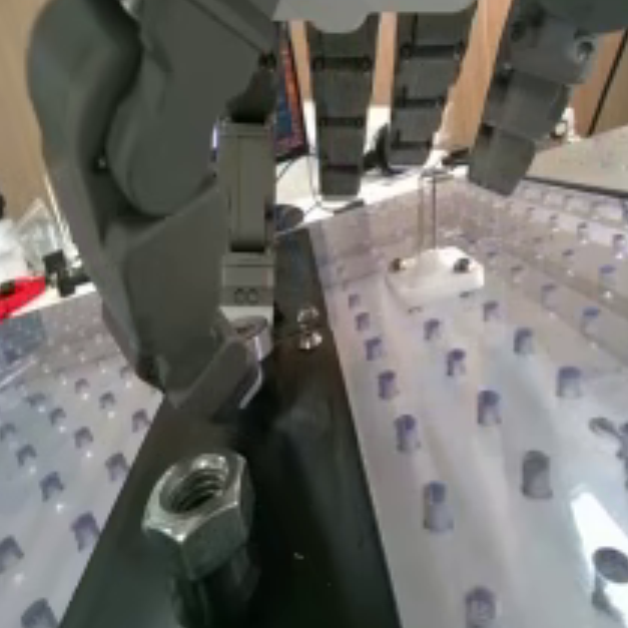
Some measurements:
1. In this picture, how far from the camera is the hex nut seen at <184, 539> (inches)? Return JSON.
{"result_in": 2.8}
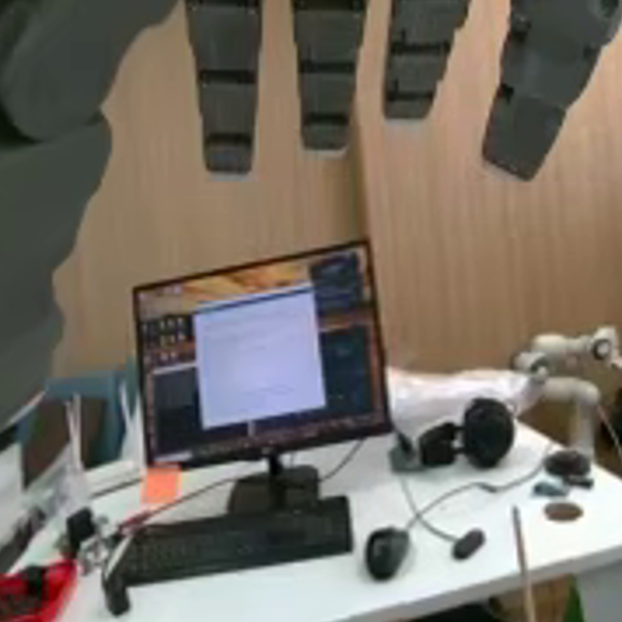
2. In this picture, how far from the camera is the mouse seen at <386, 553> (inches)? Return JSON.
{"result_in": 29.5}
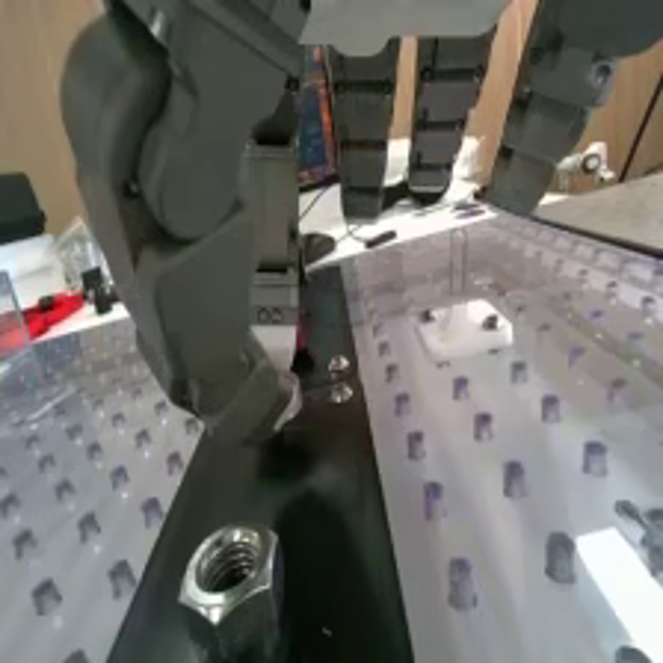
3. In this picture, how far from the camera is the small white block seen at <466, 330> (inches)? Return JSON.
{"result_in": 7.6}
